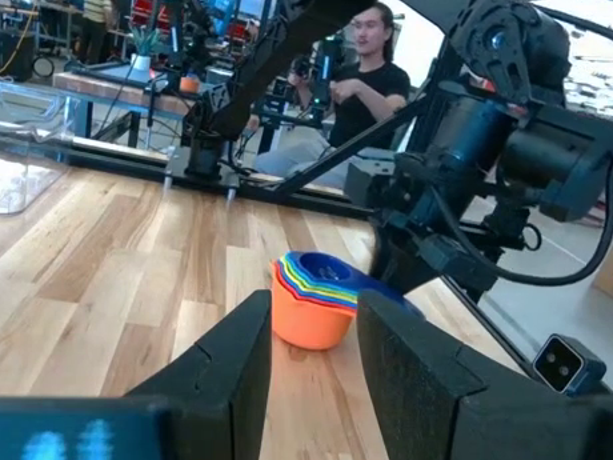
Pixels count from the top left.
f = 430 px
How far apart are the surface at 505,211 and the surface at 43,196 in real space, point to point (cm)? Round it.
81
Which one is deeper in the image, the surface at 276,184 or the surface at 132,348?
surface at 276,184
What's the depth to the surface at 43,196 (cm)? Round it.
55
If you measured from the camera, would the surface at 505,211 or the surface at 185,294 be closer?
surface at 185,294
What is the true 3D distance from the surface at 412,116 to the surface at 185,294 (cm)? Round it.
51
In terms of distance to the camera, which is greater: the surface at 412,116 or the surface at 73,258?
surface at 412,116
